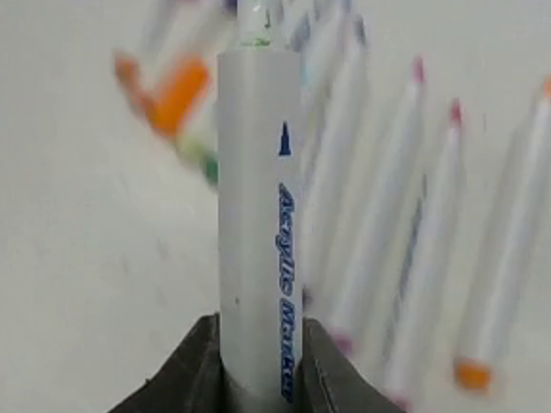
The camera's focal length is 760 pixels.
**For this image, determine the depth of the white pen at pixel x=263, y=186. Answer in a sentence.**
The distance between the lens and the white pen at pixel x=263, y=186 is 11.7 centimeters.

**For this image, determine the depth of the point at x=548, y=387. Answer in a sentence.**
The distance between the lens and the point at x=548, y=387 is 24.1 centimeters.

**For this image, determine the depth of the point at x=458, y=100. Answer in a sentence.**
The distance between the lens and the point at x=458, y=100 is 27.8 centimeters.

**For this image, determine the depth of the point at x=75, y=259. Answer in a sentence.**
The distance between the lens and the point at x=75, y=259 is 28.4 centimeters.

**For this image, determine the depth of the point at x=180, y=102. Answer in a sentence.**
The distance between the lens and the point at x=180, y=102 is 29.0 centimeters.

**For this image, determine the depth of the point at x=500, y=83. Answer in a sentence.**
The distance between the lens and the point at x=500, y=83 is 27.7 centimeters.

